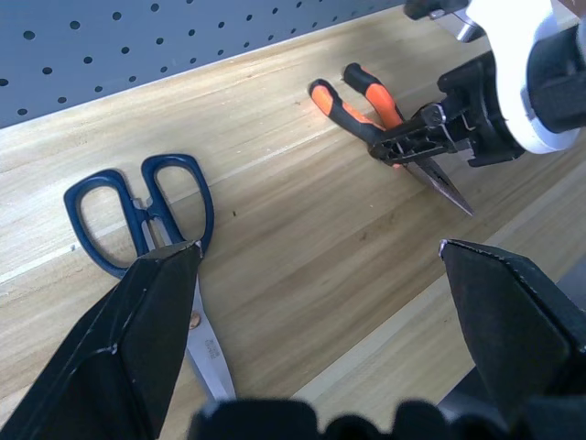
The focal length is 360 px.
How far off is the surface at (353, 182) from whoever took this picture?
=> roughly 29.0 centimeters
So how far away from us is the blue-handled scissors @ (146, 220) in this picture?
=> roughly 22.2 centimeters
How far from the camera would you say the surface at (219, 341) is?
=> roughly 22.3 centimeters
